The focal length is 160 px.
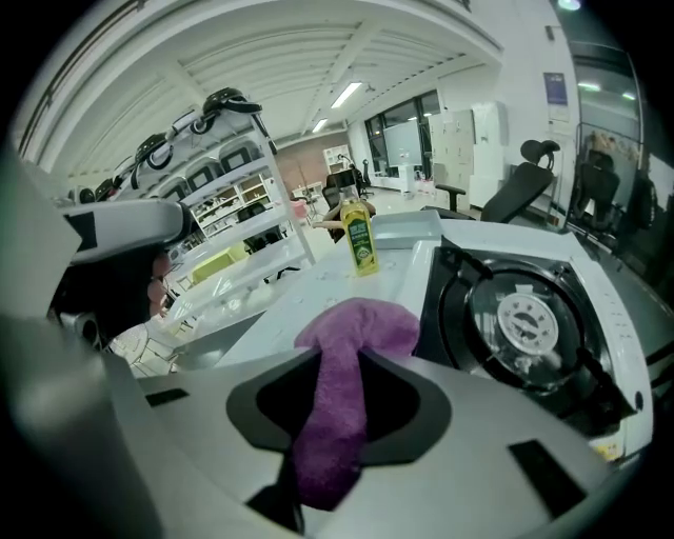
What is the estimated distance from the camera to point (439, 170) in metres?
2.372

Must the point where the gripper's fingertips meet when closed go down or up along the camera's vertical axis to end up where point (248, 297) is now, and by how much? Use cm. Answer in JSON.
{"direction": "down", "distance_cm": 30.8}

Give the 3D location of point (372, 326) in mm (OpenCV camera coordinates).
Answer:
(21, 38, 106)

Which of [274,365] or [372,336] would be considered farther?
[372,336]

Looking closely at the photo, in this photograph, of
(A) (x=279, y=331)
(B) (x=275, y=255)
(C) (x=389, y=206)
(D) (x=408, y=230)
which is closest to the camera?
(A) (x=279, y=331)

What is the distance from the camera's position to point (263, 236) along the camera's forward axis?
183.3cm

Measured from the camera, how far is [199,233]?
4.912 meters

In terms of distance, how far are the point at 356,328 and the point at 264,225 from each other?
1188 mm

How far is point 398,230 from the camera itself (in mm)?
444

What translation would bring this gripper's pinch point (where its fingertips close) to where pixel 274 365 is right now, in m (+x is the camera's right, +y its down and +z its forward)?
(-0.028, -0.003, -0.033)

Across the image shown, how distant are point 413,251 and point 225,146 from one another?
1462mm

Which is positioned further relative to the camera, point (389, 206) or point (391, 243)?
point (389, 206)

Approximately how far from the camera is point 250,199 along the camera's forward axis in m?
5.101

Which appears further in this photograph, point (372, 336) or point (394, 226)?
point (394, 226)

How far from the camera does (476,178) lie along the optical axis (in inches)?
71.61

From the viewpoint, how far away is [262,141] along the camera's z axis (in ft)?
2.565

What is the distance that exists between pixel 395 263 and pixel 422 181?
415.0cm

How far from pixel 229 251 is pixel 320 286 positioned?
1.998 metres

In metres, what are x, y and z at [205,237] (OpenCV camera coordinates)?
(-5.302, -1.332, 5.059)

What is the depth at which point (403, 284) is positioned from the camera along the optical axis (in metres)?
0.189

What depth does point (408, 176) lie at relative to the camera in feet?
11.577

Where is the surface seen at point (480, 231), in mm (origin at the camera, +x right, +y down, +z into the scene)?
(366, -106, 332)

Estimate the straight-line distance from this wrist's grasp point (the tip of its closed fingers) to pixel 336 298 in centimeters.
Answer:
19.8

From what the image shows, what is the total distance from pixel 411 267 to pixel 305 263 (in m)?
2.190

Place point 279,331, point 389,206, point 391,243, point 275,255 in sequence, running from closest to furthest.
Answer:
1. point 279,331
2. point 391,243
3. point 275,255
4. point 389,206

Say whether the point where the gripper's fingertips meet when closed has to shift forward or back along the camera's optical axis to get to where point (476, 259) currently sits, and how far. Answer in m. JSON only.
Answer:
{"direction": "forward", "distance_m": 0.037}

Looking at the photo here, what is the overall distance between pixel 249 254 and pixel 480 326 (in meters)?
2.396
